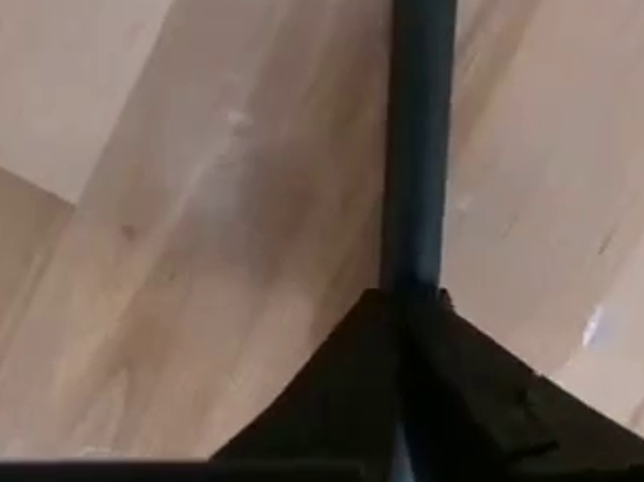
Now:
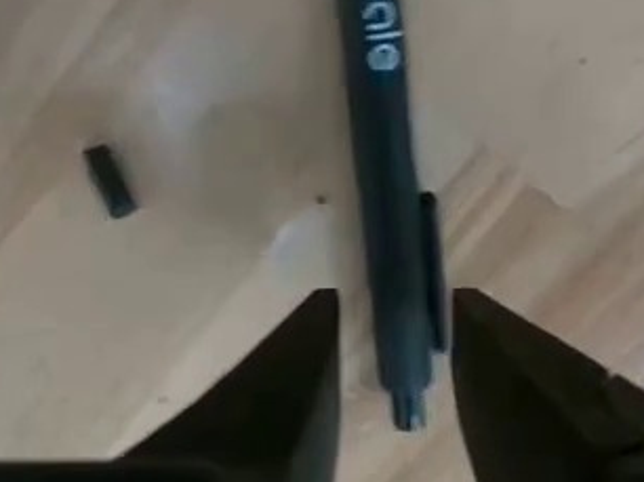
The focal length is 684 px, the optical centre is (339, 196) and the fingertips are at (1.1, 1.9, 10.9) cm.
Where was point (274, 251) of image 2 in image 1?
[588, 334]
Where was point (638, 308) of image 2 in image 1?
out of view
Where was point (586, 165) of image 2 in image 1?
out of view
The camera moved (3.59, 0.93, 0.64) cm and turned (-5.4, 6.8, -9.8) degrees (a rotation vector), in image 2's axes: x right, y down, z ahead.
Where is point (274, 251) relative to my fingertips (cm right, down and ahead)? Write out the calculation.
Match in image 1: (588, 334)
Lens distortion: small
Without the rotation = (588, 334) rotated by (5.4, -6.8, 9.8) degrees = (476, 296)
Parallax in x = 476 - 274 = 202 px
Pixels from centre = 476 - 339 = 137 px
Depth = (focal length · move right - pixels from centre · move ahead) / parallax = (684 · 3.59 - 137 · 0.64) / 202 = (2455.56 - 87.68) / 202 = 2367.88 / 202 = 11.7 cm
Right of the camera = (x - centre x) · depth / focal length = (274 - 339) · 11.7 / 684 = -1.1 cm
Down from the camera = (y - centre y) · depth / focal length = (251 - 196) · 11.7 / 684 = 0.9 cm
From the fingertips = (right, down, depth) - fingertips = (-1.1, 0.9, 11.7) - (1.1, 1.9, 10.9) = (-2.2, -1.0, 0.8) cm
Between the fingers? maybe
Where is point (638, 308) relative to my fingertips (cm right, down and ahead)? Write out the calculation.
Match in image 1: out of view, so can't triangulate
Depth by eye ≈ 12.8 cm
Right of the camera = (x - centre x) · depth / focal length = (638 - 339) · 12.8 / 684 = 5.6 cm
Down from the camera = (y - centre y) · depth / focal length = (308 - 196) · 12.8 / 684 = 2.1 cm
From the fingertips = (right, down, depth) - fingertips = (5.6, 2.1, 12.8) - (1.1, 1.9, 10.9) = (4.5, 0.2, 1.9) cm
Between the fingers? no
